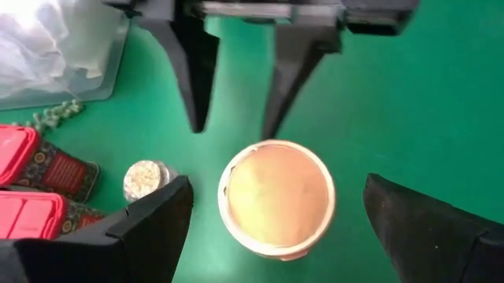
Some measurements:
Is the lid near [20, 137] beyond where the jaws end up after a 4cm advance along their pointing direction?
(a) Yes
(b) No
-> a
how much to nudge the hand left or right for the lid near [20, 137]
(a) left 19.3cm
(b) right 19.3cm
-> a
